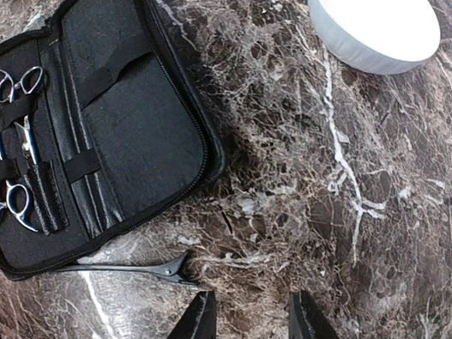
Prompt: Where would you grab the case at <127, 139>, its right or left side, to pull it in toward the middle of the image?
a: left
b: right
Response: b

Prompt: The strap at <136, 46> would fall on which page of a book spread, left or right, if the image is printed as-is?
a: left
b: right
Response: a

